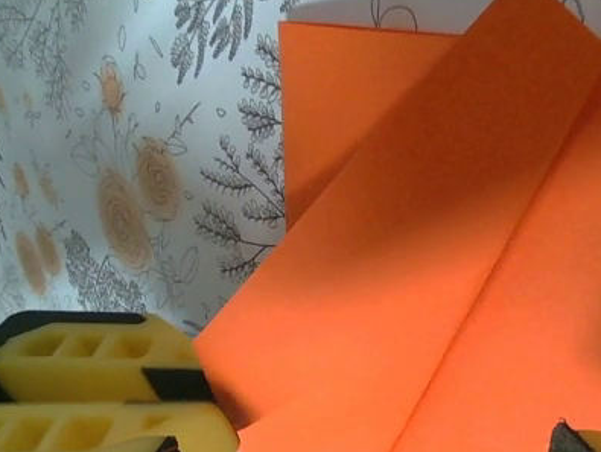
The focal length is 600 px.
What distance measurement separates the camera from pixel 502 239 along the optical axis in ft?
0.348

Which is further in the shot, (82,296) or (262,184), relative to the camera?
(82,296)

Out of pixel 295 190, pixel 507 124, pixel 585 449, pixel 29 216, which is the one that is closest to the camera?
pixel 585 449

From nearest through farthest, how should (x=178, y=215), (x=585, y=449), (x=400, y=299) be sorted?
(x=585, y=449)
(x=400, y=299)
(x=178, y=215)

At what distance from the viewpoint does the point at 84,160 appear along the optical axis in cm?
25.8

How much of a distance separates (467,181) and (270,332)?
55 mm

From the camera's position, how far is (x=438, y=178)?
106mm

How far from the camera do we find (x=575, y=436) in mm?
80

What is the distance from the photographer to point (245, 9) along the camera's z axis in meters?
0.151

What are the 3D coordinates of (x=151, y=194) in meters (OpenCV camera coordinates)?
(-0.053, -0.011, 0.219)

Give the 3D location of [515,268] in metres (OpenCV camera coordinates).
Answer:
(0.040, 0.008, 0.108)

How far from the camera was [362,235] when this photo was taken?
0.115 m

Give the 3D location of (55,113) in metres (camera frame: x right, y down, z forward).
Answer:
(-0.105, -0.048, 0.268)

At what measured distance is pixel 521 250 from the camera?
106 millimetres

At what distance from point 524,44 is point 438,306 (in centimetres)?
5.2

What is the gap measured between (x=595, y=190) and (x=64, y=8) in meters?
0.207

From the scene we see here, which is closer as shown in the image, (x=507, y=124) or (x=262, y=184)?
(x=507, y=124)

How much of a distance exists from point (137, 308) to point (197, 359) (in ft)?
0.385

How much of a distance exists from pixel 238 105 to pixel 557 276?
9.8cm

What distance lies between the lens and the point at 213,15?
162 mm

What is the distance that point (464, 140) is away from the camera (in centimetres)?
10.1

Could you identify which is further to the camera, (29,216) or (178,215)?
(29,216)

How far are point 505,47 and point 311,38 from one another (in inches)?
1.99
